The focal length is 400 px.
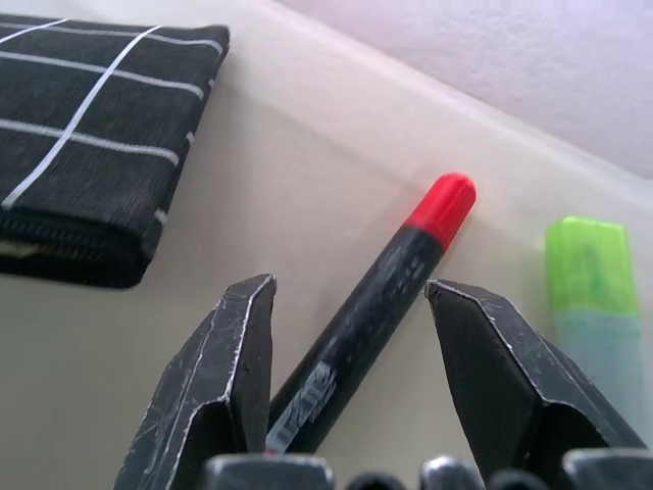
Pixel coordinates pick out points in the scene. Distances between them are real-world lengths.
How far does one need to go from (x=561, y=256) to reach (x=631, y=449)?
10.1cm

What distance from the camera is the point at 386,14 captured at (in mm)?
188

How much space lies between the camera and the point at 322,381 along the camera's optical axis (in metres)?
0.12

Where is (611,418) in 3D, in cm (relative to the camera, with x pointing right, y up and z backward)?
(4.1, -2.4, -5.6)

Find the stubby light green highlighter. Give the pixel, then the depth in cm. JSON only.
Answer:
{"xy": [589, 297], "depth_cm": 13.3}

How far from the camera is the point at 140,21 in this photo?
168 mm

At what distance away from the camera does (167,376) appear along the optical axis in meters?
0.06

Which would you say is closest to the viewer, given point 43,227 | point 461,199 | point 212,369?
point 212,369

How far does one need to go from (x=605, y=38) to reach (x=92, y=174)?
233 millimetres

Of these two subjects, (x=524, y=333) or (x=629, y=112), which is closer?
(x=524, y=333)

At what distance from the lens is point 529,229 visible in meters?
0.15

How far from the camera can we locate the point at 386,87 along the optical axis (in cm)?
17.4

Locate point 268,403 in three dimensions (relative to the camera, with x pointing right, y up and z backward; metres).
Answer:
(-0.010, -0.031, -0.077)

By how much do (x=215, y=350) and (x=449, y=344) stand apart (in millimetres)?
50

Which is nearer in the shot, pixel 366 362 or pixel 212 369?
pixel 212 369

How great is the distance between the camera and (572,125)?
0.18 meters

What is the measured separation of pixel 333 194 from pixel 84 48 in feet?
0.35

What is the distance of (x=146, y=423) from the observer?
0.06m
